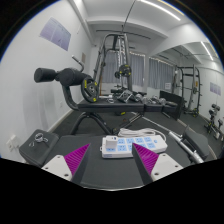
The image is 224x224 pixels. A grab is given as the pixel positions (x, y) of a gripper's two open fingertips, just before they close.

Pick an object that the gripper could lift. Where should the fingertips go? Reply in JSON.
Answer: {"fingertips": [[100, 143], [122, 144]]}

